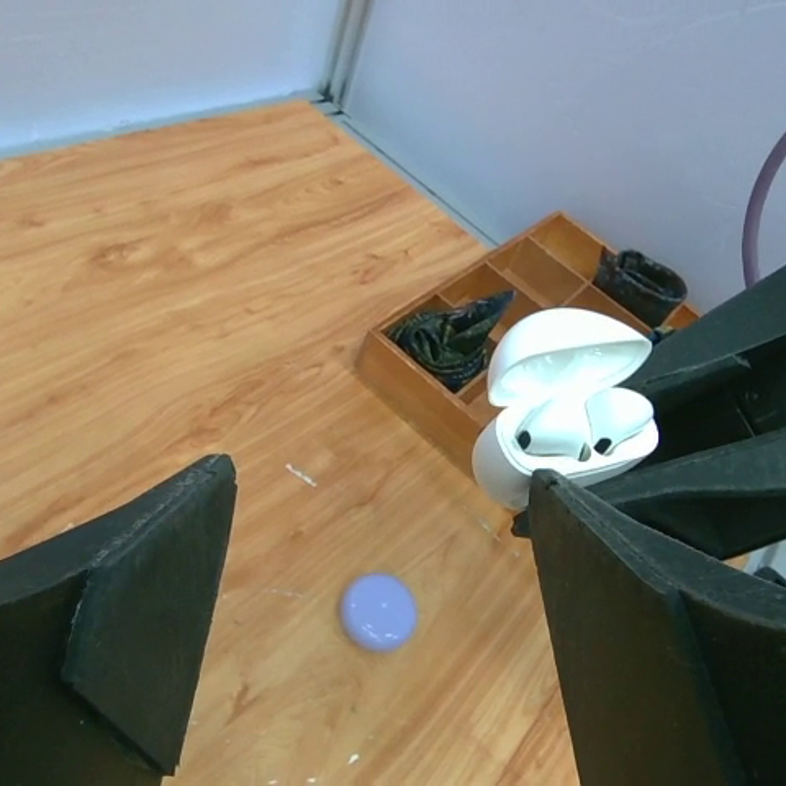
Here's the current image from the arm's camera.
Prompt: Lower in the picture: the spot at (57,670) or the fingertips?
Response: the spot at (57,670)

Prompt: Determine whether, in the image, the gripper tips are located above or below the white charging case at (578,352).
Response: below

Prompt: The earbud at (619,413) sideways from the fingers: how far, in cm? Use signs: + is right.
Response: 5.9

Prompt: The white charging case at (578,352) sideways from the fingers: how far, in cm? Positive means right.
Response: 4.8

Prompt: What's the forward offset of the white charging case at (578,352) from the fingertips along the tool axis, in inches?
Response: 1.1

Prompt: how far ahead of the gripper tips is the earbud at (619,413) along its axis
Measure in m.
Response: 0.017

